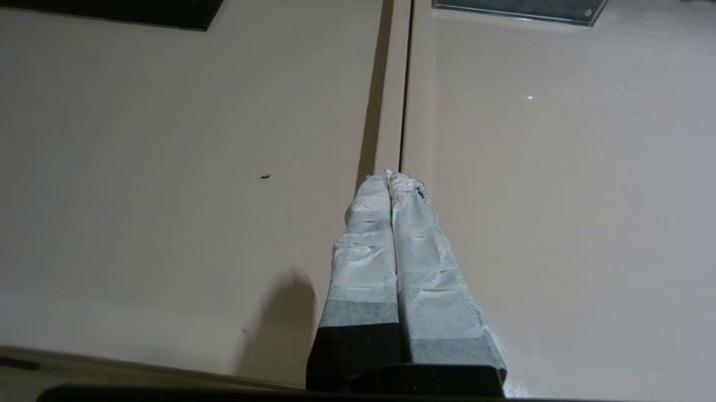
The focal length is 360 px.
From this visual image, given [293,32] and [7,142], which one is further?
[293,32]

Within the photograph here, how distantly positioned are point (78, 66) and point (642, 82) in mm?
434

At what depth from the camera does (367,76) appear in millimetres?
272

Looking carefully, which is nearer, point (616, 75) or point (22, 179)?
point (22, 179)

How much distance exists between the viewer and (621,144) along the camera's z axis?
24.6 cm

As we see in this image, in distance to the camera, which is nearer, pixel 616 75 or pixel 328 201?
pixel 328 201

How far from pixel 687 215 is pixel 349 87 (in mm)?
236

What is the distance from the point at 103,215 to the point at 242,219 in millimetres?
82

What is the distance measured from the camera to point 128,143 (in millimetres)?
231

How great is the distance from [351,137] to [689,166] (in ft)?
0.752

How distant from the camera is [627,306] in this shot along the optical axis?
0.631 feet

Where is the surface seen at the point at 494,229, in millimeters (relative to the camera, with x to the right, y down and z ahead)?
(79, 16, 211)

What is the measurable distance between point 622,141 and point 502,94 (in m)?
0.088

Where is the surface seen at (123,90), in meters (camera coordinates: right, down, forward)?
(-0.169, -0.079, 0.254)

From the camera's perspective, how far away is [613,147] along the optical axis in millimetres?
245

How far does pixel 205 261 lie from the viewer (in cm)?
19.7

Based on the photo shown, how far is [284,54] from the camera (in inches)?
11.11

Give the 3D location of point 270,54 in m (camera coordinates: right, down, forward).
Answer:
(-0.070, -0.115, 0.281)

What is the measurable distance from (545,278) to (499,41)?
0.675 ft

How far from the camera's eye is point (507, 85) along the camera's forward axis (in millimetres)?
274

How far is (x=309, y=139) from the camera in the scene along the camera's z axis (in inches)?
9.37
